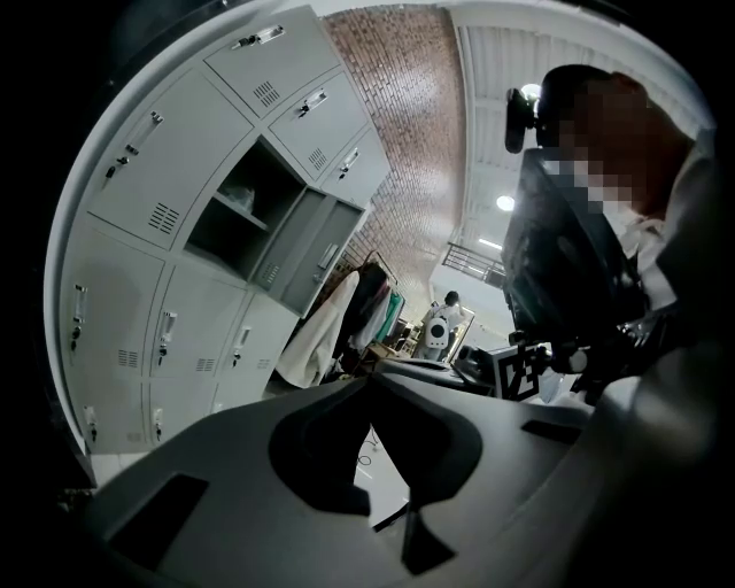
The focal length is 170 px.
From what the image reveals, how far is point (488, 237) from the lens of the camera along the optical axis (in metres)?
4.970

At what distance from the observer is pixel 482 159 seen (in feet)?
10.104

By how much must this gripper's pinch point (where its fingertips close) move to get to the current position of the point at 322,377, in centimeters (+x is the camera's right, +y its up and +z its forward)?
(-38.7, -61.8, 117.0)

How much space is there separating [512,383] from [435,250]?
4412 mm

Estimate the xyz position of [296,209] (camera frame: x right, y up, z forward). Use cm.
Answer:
(-27.0, 31.2, 58.0)

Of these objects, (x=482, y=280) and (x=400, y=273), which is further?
(x=482, y=280)

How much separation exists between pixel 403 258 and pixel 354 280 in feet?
5.123

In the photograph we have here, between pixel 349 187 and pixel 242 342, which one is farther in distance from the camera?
pixel 349 187

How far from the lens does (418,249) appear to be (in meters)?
3.053

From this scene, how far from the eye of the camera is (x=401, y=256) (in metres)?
2.577

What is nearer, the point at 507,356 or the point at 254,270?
the point at 507,356

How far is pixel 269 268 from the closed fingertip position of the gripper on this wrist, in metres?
0.603

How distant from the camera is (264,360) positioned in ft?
2.480

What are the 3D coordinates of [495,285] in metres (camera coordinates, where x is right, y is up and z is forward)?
(3.598, 0.230, 4.319)

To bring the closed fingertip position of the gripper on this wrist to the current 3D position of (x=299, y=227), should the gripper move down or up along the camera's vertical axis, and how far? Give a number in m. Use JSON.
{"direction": "up", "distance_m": 0.286}

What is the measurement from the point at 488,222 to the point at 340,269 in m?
5.369

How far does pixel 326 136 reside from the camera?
1.682 feet

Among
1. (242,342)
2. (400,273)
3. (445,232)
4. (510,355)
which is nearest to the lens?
(510,355)

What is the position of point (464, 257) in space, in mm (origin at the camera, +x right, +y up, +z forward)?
(2974, 1118, 4980)

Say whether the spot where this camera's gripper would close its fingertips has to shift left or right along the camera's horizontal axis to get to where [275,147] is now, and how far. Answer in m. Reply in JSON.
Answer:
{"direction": "left", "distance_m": 0.304}

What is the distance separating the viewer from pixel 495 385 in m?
0.140

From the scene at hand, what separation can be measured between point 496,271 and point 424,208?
137.33 inches

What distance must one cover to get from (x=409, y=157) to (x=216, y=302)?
213.7 cm

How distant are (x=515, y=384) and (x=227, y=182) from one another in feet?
3.610

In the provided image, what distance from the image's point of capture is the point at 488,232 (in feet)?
15.995

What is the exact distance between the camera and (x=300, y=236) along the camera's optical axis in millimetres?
559

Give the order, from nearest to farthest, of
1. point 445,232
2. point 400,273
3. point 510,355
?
1. point 510,355
2. point 400,273
3. point 445,232
